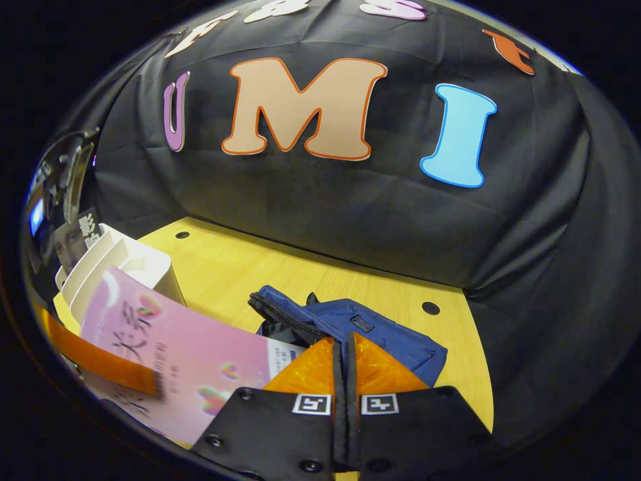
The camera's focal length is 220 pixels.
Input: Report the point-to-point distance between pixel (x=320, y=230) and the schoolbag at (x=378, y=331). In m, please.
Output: 0.342 meters
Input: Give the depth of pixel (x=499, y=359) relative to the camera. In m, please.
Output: 0.470 meters
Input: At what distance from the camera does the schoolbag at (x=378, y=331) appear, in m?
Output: 0.372 meters
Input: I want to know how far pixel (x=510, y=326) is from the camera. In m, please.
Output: 0.470 meters
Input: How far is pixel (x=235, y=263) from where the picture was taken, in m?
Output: 0.563 meters
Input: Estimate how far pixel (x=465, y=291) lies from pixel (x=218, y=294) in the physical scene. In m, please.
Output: 0.722 meters
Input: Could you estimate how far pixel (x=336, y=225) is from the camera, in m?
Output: 0.569 meters
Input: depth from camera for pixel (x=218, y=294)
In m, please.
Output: 0.441 meters
